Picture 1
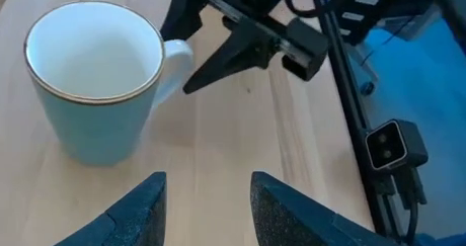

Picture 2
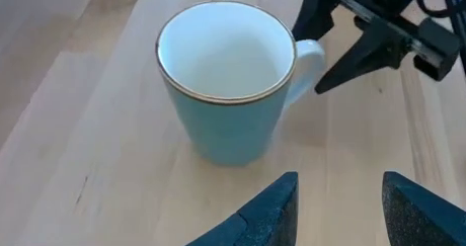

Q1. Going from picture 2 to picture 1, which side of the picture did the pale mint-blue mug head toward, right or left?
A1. Left

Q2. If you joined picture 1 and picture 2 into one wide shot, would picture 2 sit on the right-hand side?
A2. No

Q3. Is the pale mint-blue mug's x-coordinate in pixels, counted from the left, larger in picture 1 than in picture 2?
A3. No

